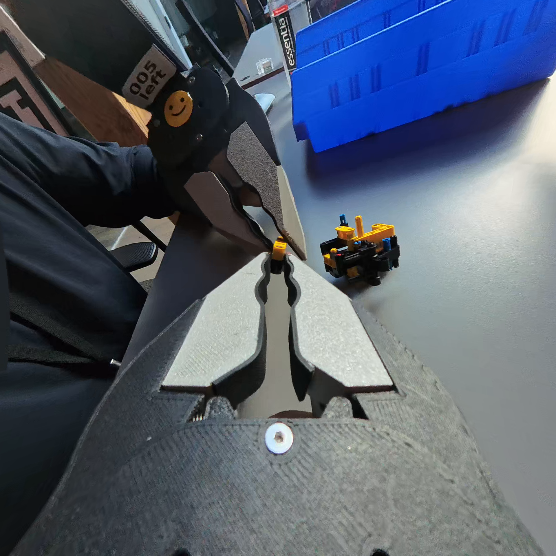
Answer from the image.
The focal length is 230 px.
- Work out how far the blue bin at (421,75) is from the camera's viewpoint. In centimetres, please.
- ~25.8 cm.
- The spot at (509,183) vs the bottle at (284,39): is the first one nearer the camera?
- Yep.
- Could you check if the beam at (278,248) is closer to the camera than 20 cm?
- Yep.
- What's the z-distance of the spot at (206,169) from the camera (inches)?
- ~7.2 in.
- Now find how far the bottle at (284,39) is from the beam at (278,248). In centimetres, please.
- ~52.6 cm.
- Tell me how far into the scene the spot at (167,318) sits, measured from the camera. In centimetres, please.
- ~25.5 cm.
